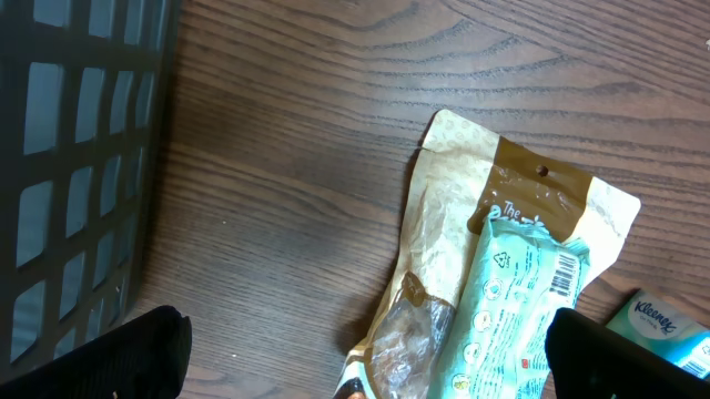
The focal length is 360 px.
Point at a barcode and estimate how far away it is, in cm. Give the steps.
Position in the image: (566, 272)
Opposite edges: (560, 294), (570, 256)
Size in pixels = √((570 - 560)² + (294 - 256)²) = 39 px
Actual size ≈ 2.3 cm
Distance = focal length × actual size / size in pixels = 360 × 2.3 / 39 = 21.2 cm
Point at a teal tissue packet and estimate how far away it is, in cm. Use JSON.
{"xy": [528, 269], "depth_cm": 20.7}
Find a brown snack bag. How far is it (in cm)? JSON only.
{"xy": [479, 173], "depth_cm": 21.7}
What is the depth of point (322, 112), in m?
0.221
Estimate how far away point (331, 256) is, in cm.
24.7
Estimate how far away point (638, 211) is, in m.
0.241
